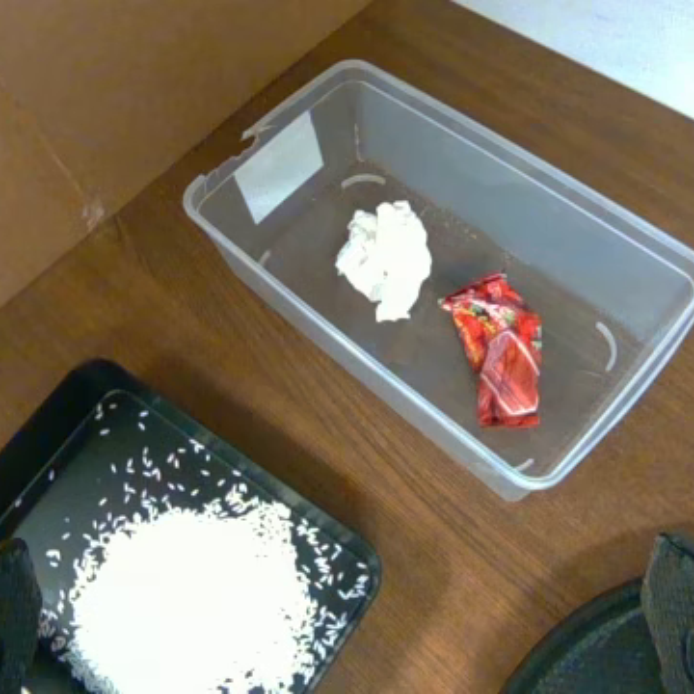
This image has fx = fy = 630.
Question: How close are the fingertips to the red wrapper at (496, 320), distance-wise in centimeters? Tell me briefly.
Answer: Around 36.6 centimetres to the red wrapper at (496, 320).

